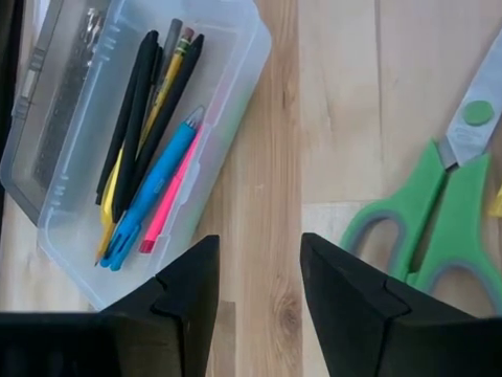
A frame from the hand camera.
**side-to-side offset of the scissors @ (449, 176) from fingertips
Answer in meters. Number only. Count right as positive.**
0.085

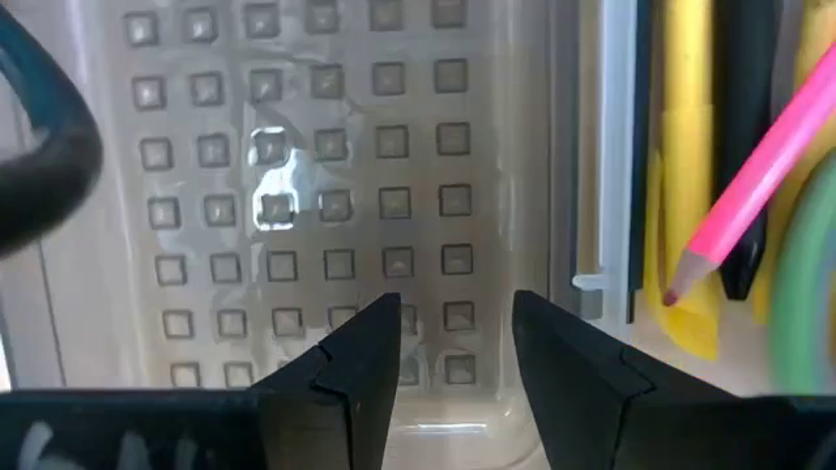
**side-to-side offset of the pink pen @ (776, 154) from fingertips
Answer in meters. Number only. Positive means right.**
0.065

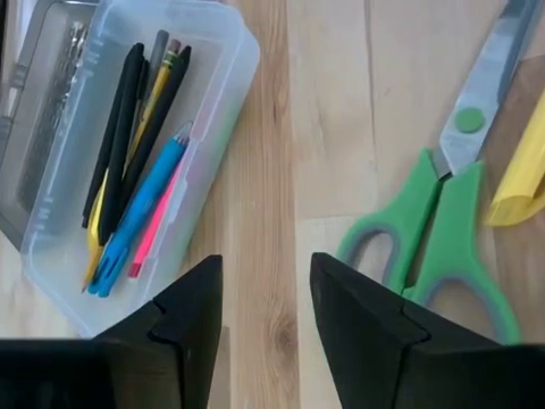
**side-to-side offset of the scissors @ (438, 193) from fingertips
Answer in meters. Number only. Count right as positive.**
0.076

